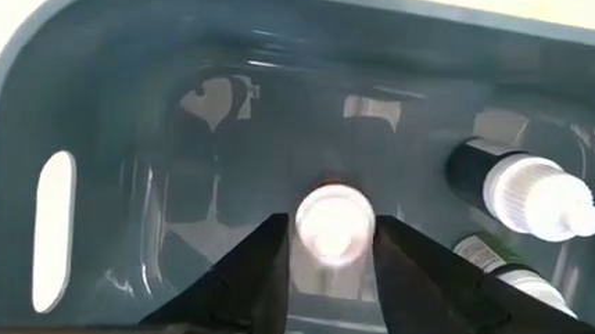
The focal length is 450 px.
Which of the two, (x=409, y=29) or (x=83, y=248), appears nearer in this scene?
(x=409, y=29)

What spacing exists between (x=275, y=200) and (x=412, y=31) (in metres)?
0.068

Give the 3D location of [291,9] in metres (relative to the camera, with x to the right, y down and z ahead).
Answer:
(-0.001, -0.028, 0.078)

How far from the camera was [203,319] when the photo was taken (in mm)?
59

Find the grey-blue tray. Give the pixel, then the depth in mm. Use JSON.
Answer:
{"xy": [20, 107], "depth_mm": 74}

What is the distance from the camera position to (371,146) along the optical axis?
0.428 feet

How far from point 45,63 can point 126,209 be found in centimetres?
6.0

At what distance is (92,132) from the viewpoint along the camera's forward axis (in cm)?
9.9

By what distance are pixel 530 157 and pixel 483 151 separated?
0.66 inches

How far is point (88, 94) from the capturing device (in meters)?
0.093

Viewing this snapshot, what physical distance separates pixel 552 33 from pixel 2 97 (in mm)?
85

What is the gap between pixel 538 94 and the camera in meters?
0.125

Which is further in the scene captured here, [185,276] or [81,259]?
[185,276]

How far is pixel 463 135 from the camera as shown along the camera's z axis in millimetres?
130

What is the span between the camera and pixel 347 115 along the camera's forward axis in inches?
5.05

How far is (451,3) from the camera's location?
12.6 centimetres

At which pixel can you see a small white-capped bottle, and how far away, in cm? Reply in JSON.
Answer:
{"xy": [336, 223], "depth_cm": 9.1}

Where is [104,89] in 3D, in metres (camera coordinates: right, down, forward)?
(-0.042, -0.017, 0.098)
